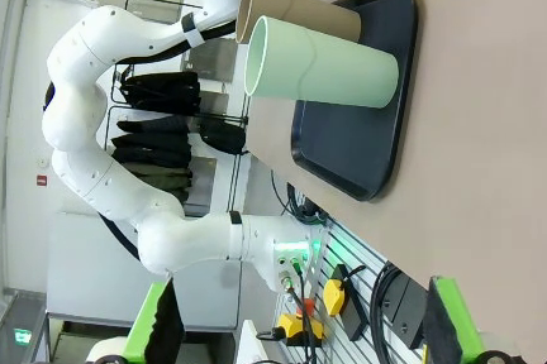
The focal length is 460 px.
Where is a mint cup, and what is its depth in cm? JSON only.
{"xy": [295, 62], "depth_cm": 45.3}
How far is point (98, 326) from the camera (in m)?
4.39
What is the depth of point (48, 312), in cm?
411.3
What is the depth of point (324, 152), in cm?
68.6
